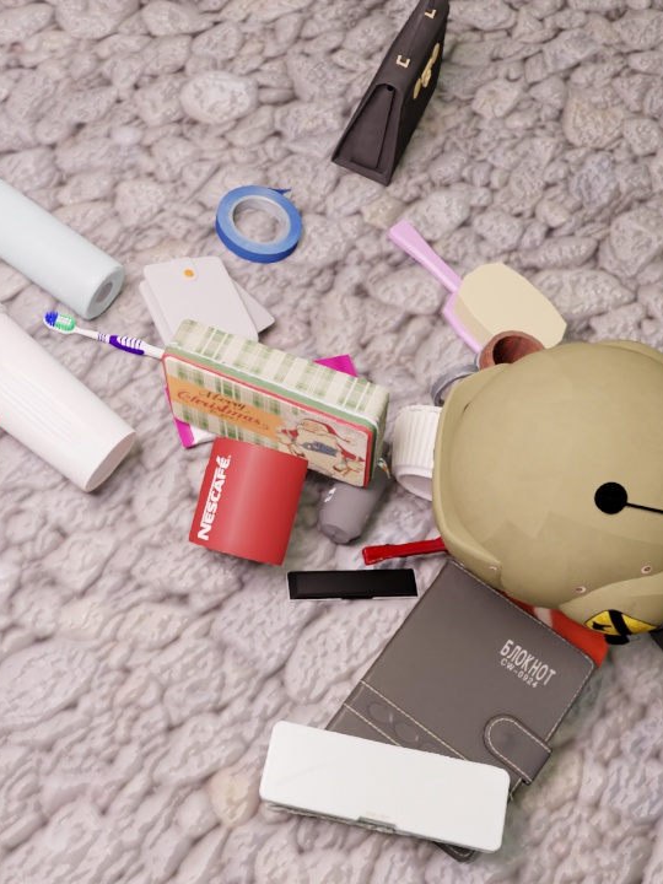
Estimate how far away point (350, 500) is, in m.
1.043
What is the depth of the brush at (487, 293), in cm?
121.0
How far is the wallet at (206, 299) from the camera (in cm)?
113.6
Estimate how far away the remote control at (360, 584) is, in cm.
103.9
